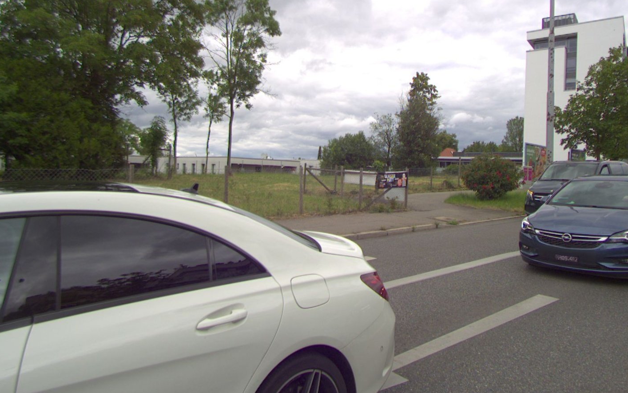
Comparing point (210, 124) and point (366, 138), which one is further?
point (366, 138)

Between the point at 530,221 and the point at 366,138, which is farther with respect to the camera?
the point at 366,138

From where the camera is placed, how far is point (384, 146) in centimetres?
6022

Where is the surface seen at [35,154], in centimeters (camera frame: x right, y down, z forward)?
(-1334, -192, 2120)

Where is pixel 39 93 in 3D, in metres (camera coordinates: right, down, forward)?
(-12.95, -4.69, 20.72)

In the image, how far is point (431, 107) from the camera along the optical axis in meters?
65.3

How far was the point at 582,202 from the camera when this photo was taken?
689 centimetres

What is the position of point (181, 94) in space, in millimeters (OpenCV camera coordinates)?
(-11589, -8640, 38316)

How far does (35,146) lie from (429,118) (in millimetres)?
53996

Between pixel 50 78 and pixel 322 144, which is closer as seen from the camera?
pixel 50 78

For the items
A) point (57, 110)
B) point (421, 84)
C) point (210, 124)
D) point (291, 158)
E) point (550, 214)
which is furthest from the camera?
point (291, 158)

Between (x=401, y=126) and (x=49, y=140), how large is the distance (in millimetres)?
46491

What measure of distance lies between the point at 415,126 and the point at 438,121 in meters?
3.11

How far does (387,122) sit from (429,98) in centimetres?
934

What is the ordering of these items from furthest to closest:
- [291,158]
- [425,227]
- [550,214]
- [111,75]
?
[291,158]
[111,75]
[425,227]
[550,214]

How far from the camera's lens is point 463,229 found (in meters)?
11.0

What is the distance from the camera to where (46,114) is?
21.2 m

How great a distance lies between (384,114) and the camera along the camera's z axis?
6100cm

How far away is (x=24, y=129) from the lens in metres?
20.3

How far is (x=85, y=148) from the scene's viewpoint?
2206 cm

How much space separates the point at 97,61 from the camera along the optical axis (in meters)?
22.3

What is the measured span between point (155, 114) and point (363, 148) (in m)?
35.8

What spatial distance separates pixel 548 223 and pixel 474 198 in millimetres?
11785
